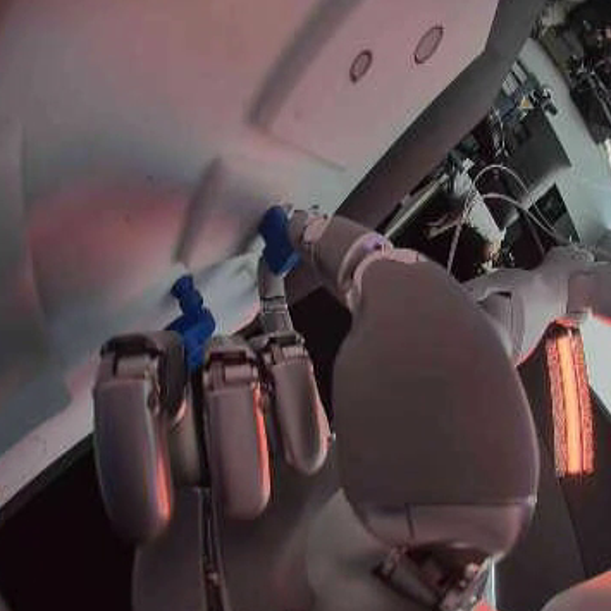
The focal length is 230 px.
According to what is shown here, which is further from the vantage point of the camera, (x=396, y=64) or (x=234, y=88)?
(x=396, y=64)

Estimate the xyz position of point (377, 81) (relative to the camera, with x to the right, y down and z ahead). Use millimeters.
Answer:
(34, -90, 92)

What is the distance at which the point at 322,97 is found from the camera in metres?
0.082

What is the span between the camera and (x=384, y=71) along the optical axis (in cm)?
8.7

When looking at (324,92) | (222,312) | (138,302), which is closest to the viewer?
(324,92)

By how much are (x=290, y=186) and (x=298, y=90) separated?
5.4 centimetres

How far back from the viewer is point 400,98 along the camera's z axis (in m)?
0.119

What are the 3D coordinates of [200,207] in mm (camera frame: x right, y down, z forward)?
(-44, -33, 89)

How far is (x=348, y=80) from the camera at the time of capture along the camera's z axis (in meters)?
0.081

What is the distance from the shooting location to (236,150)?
8.1cm

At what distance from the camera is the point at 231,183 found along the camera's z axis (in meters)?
0.090

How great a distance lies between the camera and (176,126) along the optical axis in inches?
2.21

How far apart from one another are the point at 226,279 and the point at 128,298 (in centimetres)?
8.2

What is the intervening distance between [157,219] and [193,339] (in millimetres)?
98

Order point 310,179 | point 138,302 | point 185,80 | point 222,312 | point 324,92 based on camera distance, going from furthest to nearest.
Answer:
point 222,312
point 310,179
point 138,302
point 324,92
point 185,80

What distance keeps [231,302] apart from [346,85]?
175 millimetres

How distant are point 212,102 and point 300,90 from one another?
1.28 inches

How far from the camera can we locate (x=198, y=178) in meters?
0.079

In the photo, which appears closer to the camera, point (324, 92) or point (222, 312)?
point (324, 92)

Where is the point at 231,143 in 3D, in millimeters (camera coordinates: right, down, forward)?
(-28, -48, 77)

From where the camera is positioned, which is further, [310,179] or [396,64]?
[310,179]

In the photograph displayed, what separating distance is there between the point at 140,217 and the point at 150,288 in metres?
0.044

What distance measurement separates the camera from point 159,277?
4.15 inches
